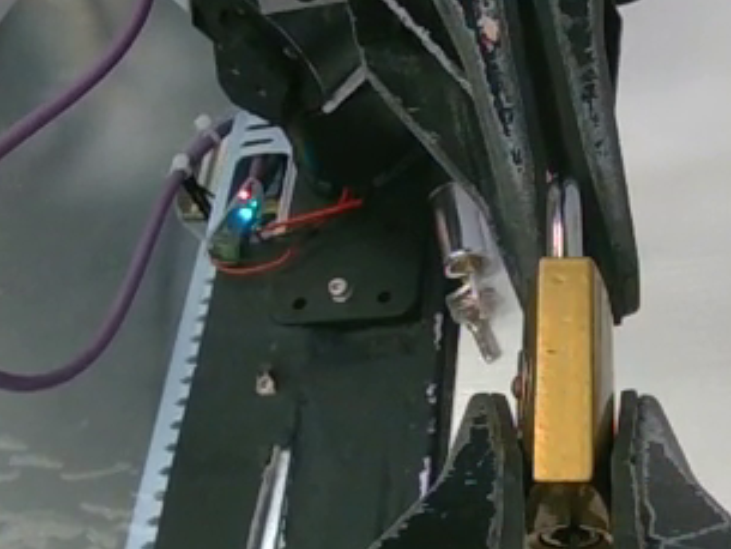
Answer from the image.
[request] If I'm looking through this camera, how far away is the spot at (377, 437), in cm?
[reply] 44.0cm.
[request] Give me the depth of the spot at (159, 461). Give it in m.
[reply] 0.470m.
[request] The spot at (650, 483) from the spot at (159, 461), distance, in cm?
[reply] 39.1cm.
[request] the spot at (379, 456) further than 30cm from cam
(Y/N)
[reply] Y.
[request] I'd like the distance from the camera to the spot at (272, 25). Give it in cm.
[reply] 40.1cm.
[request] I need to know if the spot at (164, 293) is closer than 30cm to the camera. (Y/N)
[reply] N.
